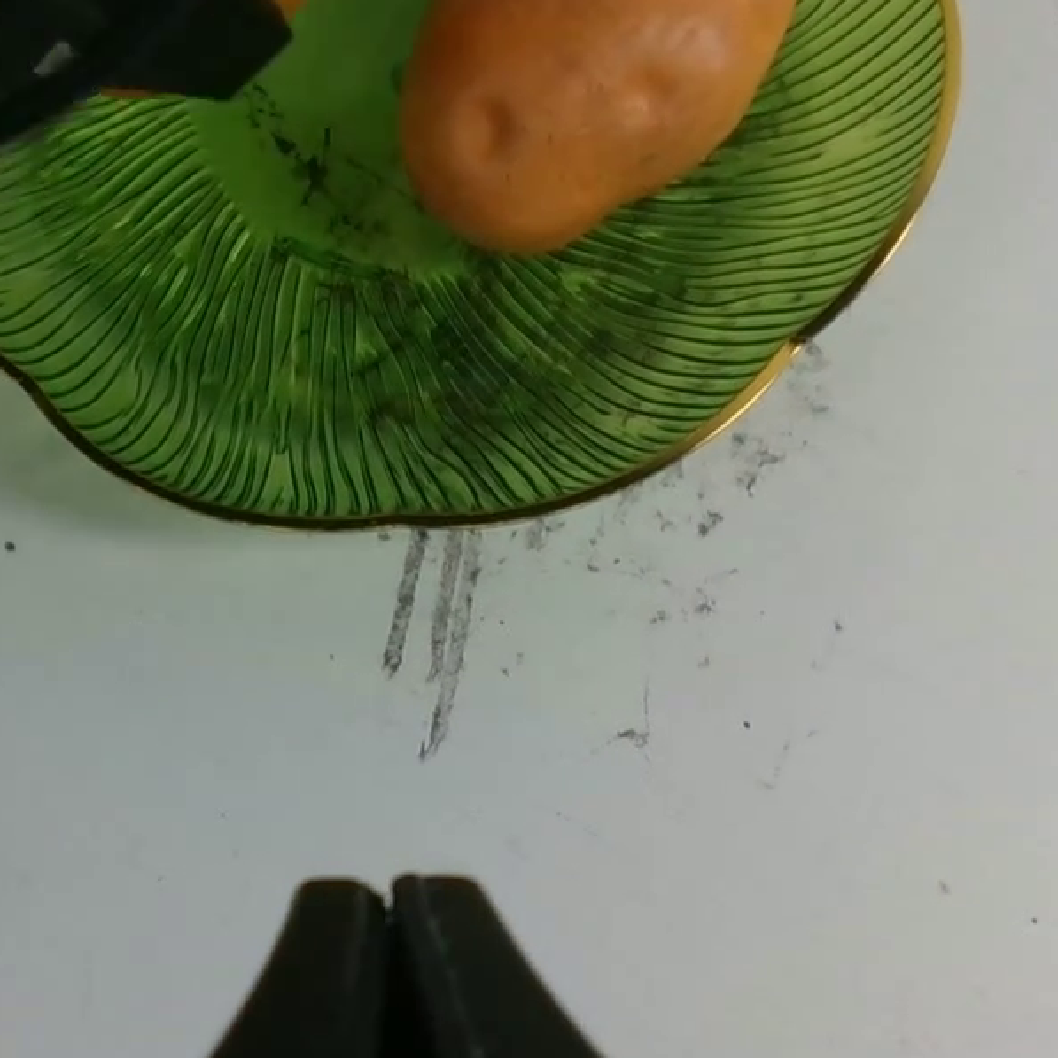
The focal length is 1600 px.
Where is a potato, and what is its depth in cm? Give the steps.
Pixel: (603, 27)
Edges: (403, 84), (759, 84)
Span in pixels = 759 - 403 = 356 px
Real span ≈ 7.8 cm
Distance from the camera = focal length * real span / span in pixels = 1600 * 7.8 / 356 = 35.1 cm
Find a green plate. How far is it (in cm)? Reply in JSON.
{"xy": [319, 369], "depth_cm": 39.3}
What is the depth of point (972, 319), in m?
0.378
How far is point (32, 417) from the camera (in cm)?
41.0
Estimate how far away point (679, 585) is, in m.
0.377
